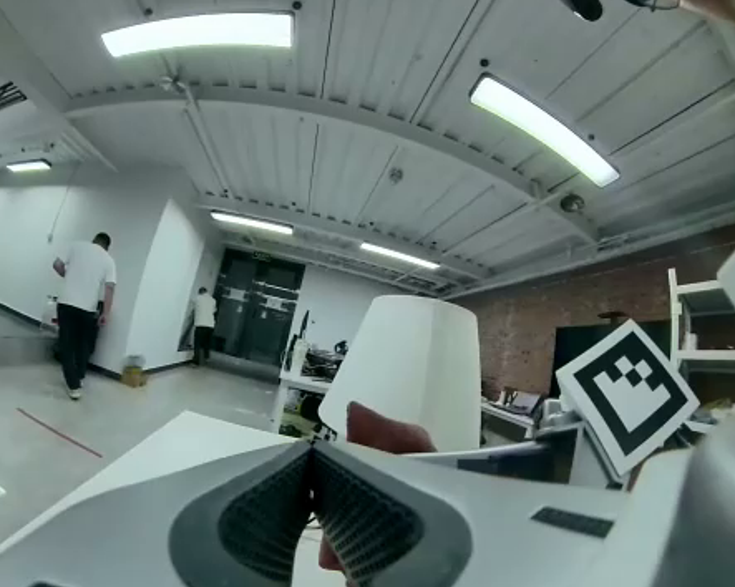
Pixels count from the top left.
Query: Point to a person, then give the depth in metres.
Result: column 83, row 307, 1.25m
